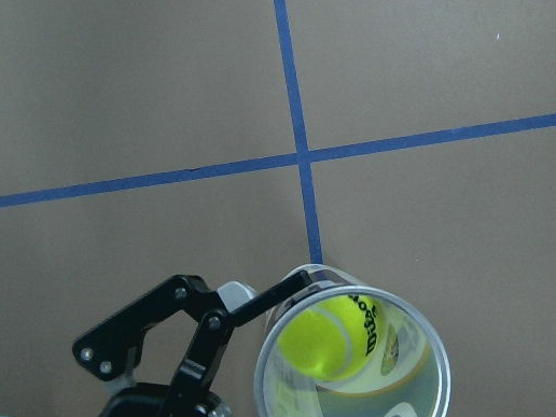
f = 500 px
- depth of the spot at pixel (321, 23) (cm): 42.9
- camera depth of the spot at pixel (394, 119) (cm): 41.5
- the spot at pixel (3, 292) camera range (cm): 44.9
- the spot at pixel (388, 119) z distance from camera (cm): 41.5
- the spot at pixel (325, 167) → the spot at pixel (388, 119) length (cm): 6.6
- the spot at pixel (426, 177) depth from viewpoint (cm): 40.8
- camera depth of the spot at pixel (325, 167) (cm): 41.9
